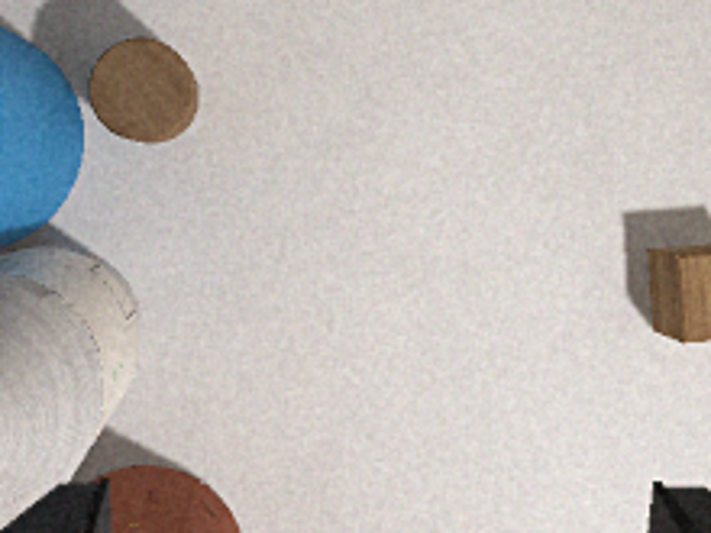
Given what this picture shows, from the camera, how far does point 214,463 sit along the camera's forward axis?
0.37m

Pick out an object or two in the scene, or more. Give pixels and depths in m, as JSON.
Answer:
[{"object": "block", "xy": [709, 292], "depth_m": 0.347}, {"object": "cylinder", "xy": [143, 92], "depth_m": 0.318}]

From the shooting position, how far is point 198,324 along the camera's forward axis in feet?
1.19

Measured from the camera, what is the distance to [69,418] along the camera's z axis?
247 mm

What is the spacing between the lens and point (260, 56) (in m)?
0.35

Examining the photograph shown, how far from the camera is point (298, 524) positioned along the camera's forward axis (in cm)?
37.0

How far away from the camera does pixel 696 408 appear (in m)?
0.38
